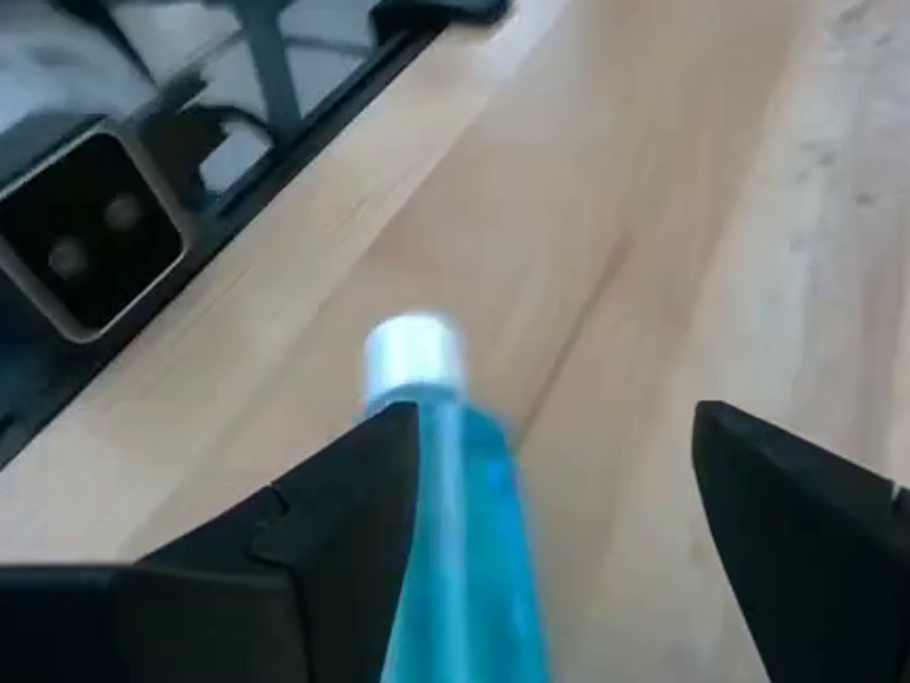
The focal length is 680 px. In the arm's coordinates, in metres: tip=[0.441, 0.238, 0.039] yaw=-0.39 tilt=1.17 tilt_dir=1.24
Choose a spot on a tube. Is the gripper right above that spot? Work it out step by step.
Tube: at (453, 540)
Spot straight below the gripper: (568, 539)
Error right in the picture ≈ -0.020 m
Error up in the picture ≈ -0.007 m
Picture right, in the arm's axes = (cos(yaw), sin(yaw)) = (cos(-0.39), sin(-0.39)) = (0.925, -0.380)
Picture up, in the arm's axes = (-sin(yaw), cos(yaw)) = (0.380, 0.925)
Move = error right × picture right + error up × picture up = -0.020 × (0.925, -0.380) + (-0.007) × (0.380, 0.925) = (-0.021, 0.001) m
Target = tip + move = (0.441, 0.238) + (-0.021, 0.001) = (0.420, 0.239) m
Distance to move = √((-0.021)² + 0.001²) = 0.021 m
Lined up (within 0.02 m)? 0.021 ≥ 0.02, so no
